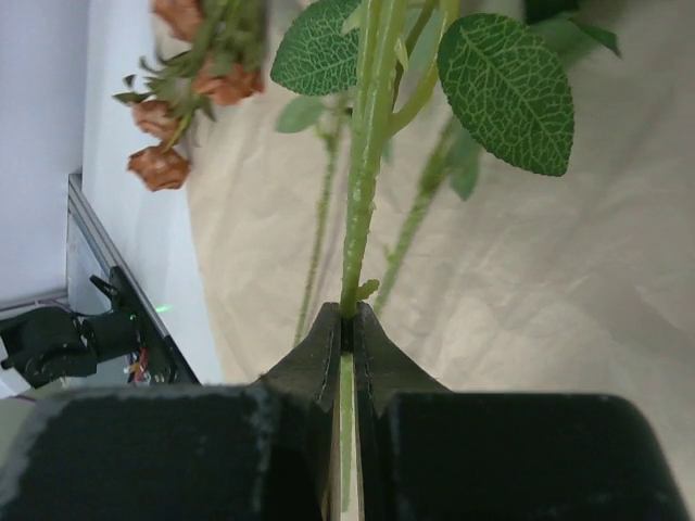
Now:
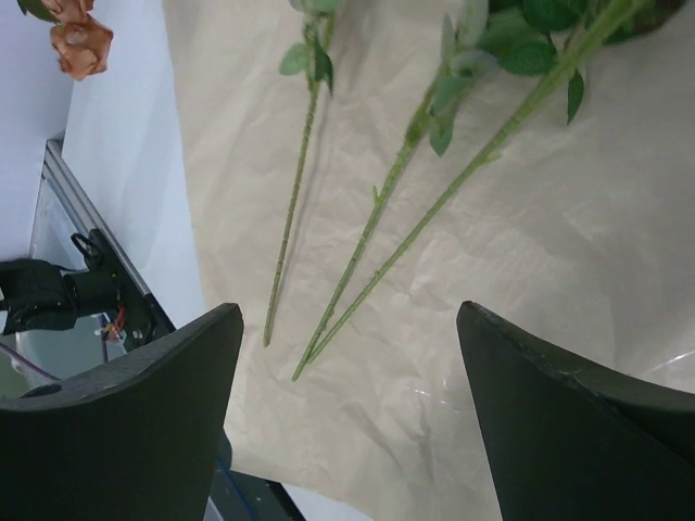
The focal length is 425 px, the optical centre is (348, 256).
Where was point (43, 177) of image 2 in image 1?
[70, 212]
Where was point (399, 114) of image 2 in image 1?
[410, 150]
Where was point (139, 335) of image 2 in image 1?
[161, 379]
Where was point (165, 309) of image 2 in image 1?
[183, 354]
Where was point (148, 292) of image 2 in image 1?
[166, 334]
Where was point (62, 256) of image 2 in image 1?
[91, 291]
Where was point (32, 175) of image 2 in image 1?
[59, 210]
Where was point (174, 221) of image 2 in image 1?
[183, 264]
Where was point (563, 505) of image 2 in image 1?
on the gripper
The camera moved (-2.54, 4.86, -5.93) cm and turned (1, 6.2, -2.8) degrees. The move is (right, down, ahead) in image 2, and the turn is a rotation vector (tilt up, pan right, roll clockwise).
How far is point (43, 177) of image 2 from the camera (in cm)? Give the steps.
Match in image 1: (70, 212)
Lens distortion: small
With the camera's turn undone = (70, 212) rotated by (-1, -6.2, 2.8) degrees = (2, 200)
Shift in x = 2 − 43 = -41 px
Pixels from centre = 2 − 348 = -346 px
Depth = (focal length × move right − pixels from centre × move ahead) ÷ shift = (425 × (-2.54) − (-346) × (-5.93)) ÷ (-41) = (-1079.5 − 2051.78) ÷ (-41) = -3131.28 ÷ (-41) = 76.4 cm
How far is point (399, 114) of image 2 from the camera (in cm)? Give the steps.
Match in image 1: (410, 150)
Lens distortion: small
With the camera's turn undone = (410, 150) rotated by (-1, -6.2, 2.8) degrees = (368, 161)
Shift in y = 161 − 114 = 47 px
Pixels from centre = 161 − 256 = -95 px
Depth = (focal length × move down − pixels from centre × move ahead) ÷ shift = (425 × 4.86 − (-95) × (-5.93)) ÷ 47 = (2065.5 − 563.35) ÷ 47 = 1502.15 ÷ 47 = 32.0 cm
